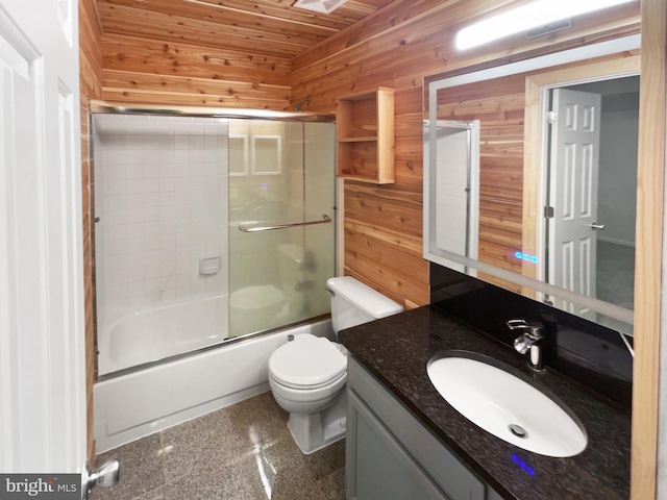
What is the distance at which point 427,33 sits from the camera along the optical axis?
67.2 inches

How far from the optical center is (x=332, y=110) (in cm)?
254

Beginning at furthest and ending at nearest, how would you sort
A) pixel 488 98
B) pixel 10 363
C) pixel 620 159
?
pixel 488 98 → pixel 620 159 → pixel 10 363

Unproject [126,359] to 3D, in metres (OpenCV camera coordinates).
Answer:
(-1.31, 0.70, 2.37)

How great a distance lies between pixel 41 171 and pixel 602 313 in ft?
4.54

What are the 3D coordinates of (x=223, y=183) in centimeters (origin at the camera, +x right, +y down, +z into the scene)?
(-81, -49, 275)

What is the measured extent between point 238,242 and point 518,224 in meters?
1.80

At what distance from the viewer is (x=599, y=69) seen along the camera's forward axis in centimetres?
109

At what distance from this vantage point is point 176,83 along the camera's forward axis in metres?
2.68

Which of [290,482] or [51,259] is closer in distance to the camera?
[51,259]

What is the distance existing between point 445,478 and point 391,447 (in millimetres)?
250

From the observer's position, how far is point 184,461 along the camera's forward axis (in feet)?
6.27

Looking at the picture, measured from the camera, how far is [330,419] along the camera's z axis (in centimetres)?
213

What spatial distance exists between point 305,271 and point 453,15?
182 centimetres

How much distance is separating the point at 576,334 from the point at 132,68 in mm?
2930

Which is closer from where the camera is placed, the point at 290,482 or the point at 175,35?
the point at 290,482

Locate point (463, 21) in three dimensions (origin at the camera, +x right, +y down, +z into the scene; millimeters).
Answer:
(532, -937, 1531)

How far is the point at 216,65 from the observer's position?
2.77 meters

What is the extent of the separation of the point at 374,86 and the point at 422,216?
0.82 m

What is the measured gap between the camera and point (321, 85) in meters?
2.66

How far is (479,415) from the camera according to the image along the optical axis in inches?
49.3

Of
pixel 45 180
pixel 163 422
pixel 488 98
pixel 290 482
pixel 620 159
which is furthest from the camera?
pixel 163 422

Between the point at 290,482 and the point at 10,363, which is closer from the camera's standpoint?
the point at 10,363
